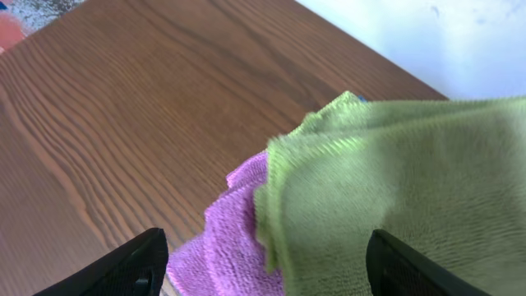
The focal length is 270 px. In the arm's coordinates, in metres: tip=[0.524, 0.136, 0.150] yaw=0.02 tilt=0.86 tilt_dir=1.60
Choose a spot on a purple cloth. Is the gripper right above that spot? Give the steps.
Purple cloth: pixel (216, 265)
Going straight down, the gripper lands at: (263, 249)
Offset right in the picture ≈ -0.026 m
Offset up in the picture ≈ -0.008 m
Picture right, in the arm's axes = (cos(yaw), sin(yaw)) = (cos(0.02), sin(0.02)) = (1.000, 0.020)
Picture up, in the arm's axes = (-sin(yaw), cos(yaw)) = (-0.020, 1.000)
Move = offset right * picture right + offset up * picture up = -0.026 * (1.000, 0.020) + (-0.008) * (-0.020, 1.000) = (-0.026, -0.009) m
Target = tip + move = (0.524, 0.136) + (-0.026, -0.009) = (0.498, 0.127) m
Distance to move = sqrt((-0.026)^2 + (-0.009)^2) = 0.028 m
Lined up (within 0.02 m)? 0.028 >= 0.02, so no
